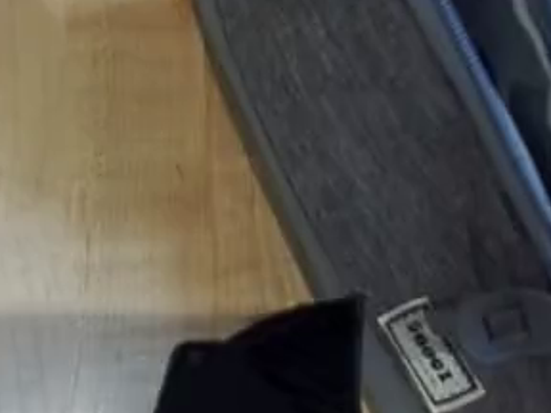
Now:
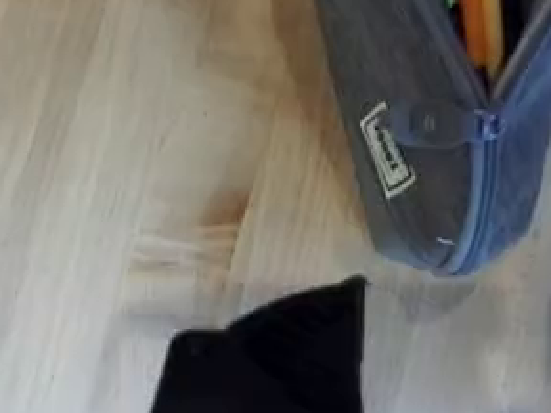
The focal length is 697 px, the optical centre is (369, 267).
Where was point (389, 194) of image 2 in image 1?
[436, 409]
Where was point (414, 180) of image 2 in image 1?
[481, 395]
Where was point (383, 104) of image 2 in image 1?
[411, 307]
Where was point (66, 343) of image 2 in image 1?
out of view
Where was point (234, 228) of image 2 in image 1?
out of view
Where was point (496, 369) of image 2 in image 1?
out of view
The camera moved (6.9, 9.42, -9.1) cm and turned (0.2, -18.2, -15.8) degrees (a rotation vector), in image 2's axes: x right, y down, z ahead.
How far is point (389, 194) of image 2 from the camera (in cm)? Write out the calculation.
Same point in image 1: (436, 409)
Lens distortion: small
Without the rotation = (436, 409) rotated by (-0.2, 18.2, 15.8) degrees = (625, 468)
Parallax in y = 468 - 194 = 274 px
Pixels from centre = 468 - 267 = 201 px
Depth = (focal length × move down - pixels from centre × move ahead) / parallax = (697 × 9.42 - 201 × (-9.1)) / 274 = (6565.74 - (-1829.1)) / 274 = 8394.84 / 274 = 30.6 cm
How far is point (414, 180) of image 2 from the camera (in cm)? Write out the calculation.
Same point in image 1: (481, 395)
Lens distortion: small
Without the rotation = (481, 395) rotated by (-0.2, 18.2, 15.8) degrees = (680, 471)
Parallax in y = 471 - 180 = 291 px
Pixels from centre = 471 - 267 = 204 px
Depth = (focal length × move down - pixels from centre × move ahead) / parallax = (697 × 9.42 - 204 × (-9.1)) / 291 = (6565.74 - (-1856.4)) / 291 = 8422.14 / 291 = 28.9 cm
